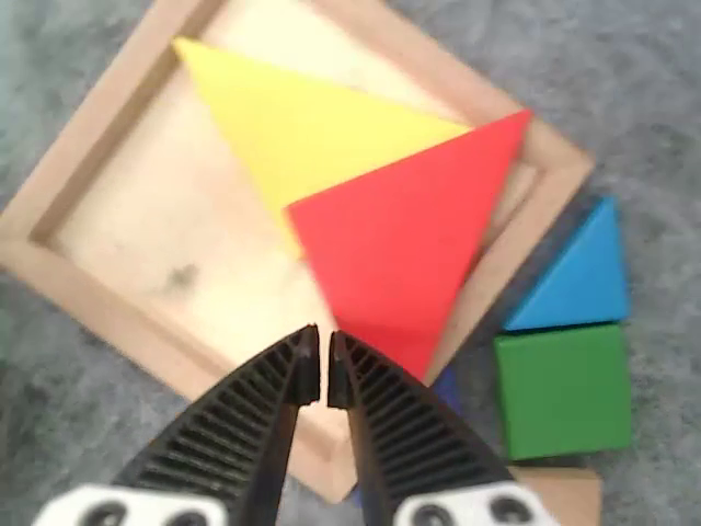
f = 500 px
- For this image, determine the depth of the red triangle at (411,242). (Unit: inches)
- 5 in.
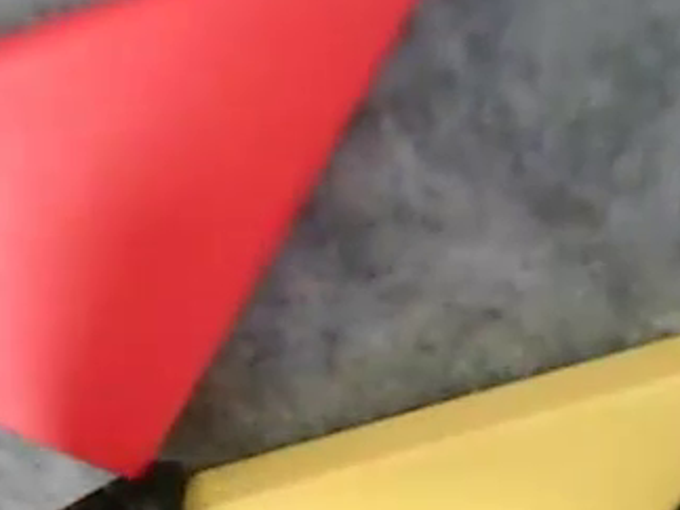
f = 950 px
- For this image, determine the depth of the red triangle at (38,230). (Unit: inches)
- 4 in.
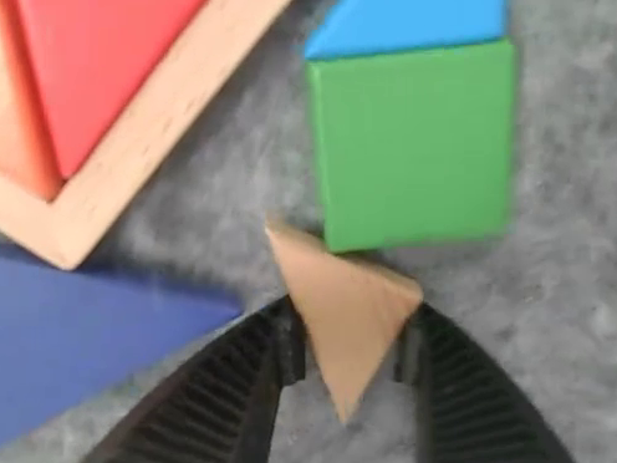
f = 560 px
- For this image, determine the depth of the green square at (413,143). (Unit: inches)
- 4 in.
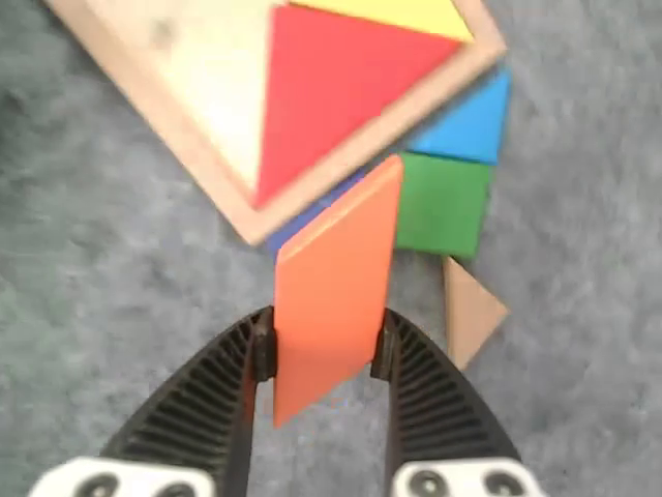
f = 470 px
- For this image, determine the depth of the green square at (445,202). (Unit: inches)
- 7 in.
